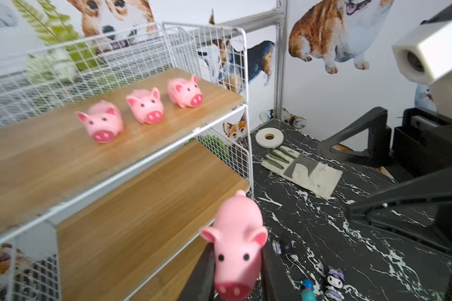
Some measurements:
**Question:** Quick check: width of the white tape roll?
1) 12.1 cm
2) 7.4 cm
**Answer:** 1

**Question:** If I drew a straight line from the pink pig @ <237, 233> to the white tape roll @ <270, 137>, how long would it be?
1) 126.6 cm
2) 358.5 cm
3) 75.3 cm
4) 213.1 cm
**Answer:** 3

